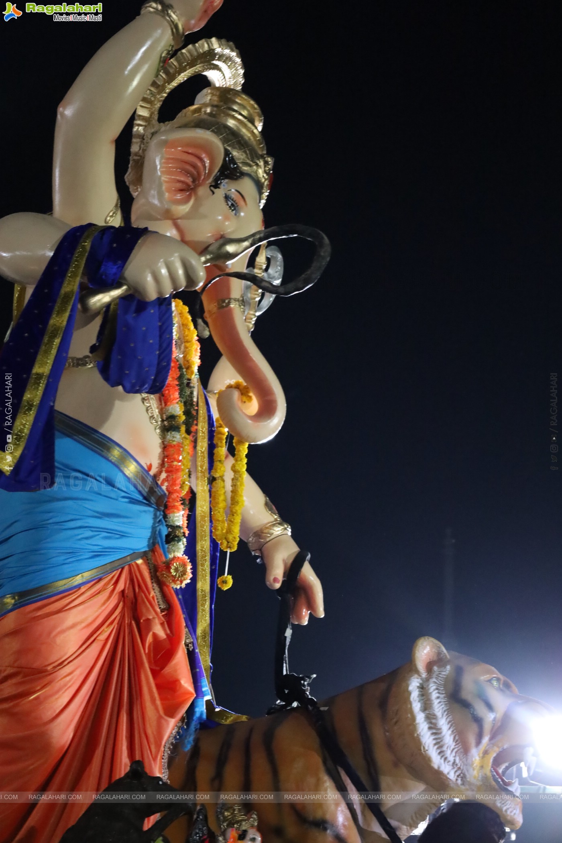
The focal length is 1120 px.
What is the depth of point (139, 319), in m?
4.121
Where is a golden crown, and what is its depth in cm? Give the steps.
Position in the image: (206, 110)
Edges: (152, 82), (272, 159)
Span in pixels = sqrt((272 - 152)^2 + (159 - 82)^2) = 143 px
Real span ≈ 61.1 cm
Distance = focal length * real span / span in pixels = 1120 * 61.1 / 143 = 478.5 cm
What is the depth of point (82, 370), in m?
4.358
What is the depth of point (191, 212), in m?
4.606
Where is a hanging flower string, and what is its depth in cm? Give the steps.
Position in the image: (180, 451)
Edges: (174, 585), (182, 304)
Span in pixels = sqrt((182 - 174)^2 + (585 - 304)^2) = 281 px
Real span ≈ 115.8 cm
Distance = focal length * real span / span in pixels = 1120 * 115.8 / 281 = 461.6 cm
